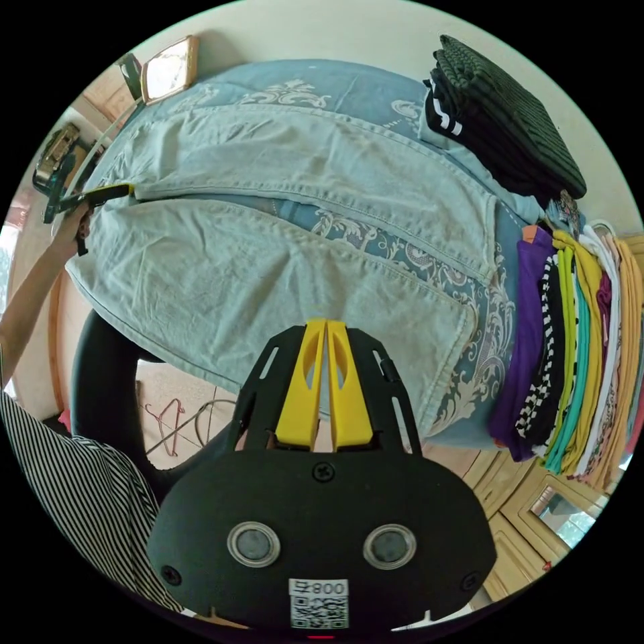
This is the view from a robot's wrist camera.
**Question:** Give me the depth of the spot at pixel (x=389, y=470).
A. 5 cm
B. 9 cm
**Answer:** A. 5 cm

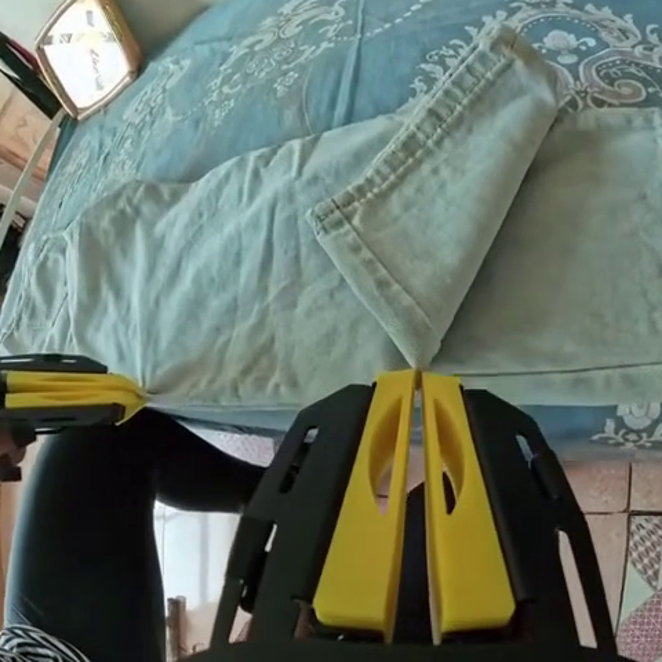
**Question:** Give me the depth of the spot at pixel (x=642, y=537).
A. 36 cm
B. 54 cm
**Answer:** B. 54 cm

